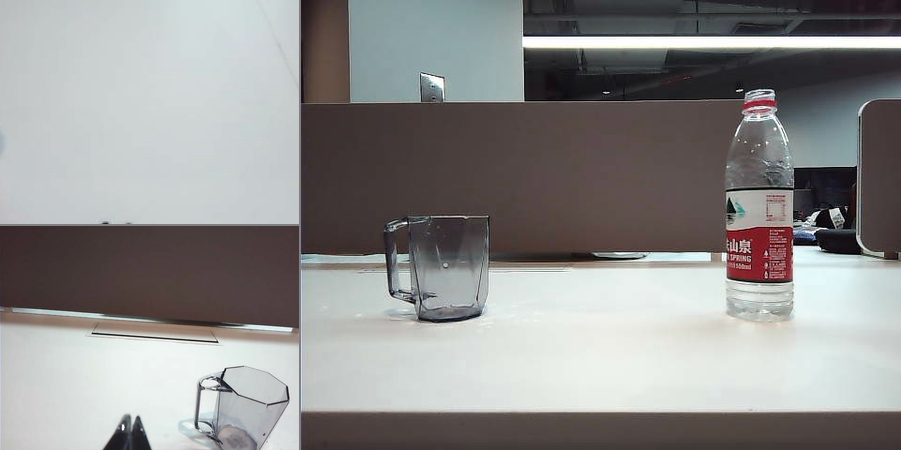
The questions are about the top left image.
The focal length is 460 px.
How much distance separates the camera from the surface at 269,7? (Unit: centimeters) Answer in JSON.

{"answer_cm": 52.7}

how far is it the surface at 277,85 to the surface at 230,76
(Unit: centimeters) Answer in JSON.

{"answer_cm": 4.1}

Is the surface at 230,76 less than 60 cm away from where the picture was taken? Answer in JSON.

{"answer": true}

